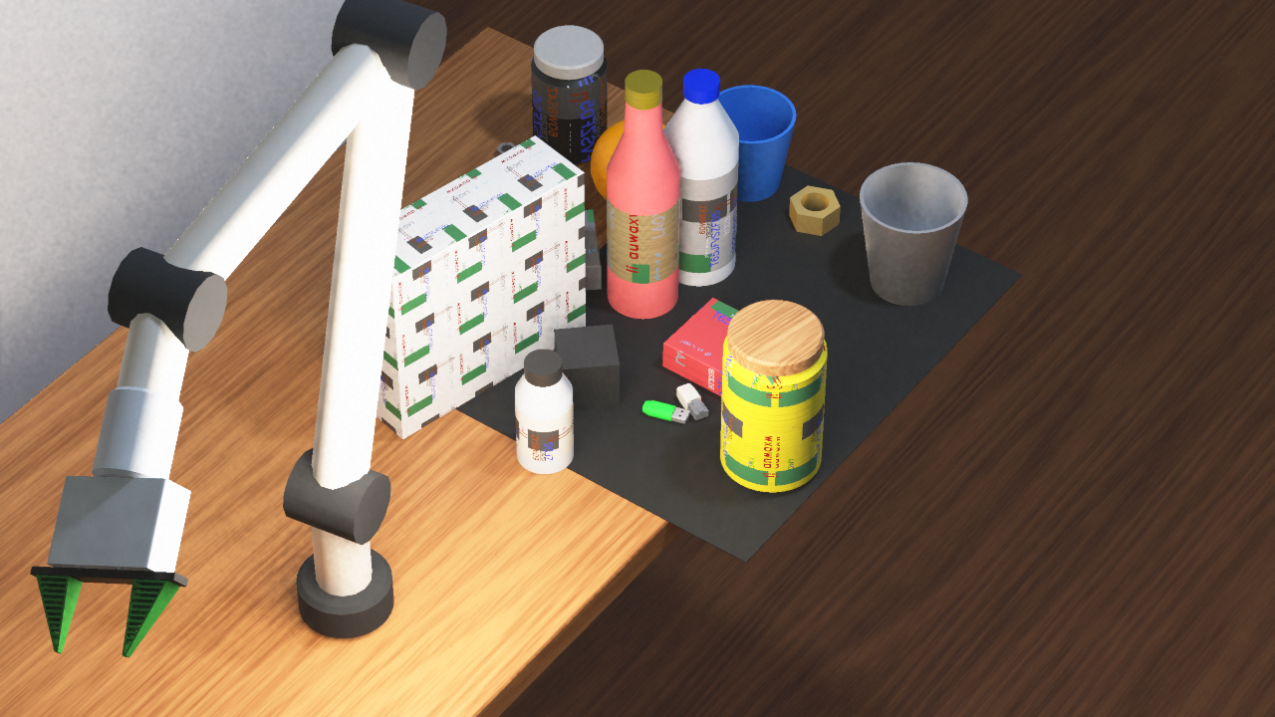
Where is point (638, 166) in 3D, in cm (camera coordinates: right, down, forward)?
(0.1, -15.4, 271.8)

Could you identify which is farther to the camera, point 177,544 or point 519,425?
point 519,425

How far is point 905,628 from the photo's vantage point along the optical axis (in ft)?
11.595

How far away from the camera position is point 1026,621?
3542 millimetres

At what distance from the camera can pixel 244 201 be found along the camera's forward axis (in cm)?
228.6

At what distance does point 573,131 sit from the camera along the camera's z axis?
9.626 feet

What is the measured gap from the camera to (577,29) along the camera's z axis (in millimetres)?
2926

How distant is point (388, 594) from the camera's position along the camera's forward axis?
2564 mm

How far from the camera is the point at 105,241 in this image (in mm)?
3035

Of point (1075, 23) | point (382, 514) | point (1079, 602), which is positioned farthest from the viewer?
point (1075, 23)

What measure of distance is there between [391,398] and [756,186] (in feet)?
1.350

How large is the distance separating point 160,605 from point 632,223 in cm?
68.1

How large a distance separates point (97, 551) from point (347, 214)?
315mm

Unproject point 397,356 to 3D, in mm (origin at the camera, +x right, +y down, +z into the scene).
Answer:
(-189, -2, 2655)

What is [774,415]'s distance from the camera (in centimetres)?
261.1

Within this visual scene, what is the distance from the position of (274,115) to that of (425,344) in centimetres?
57.7

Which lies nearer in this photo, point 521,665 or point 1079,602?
point 521,665
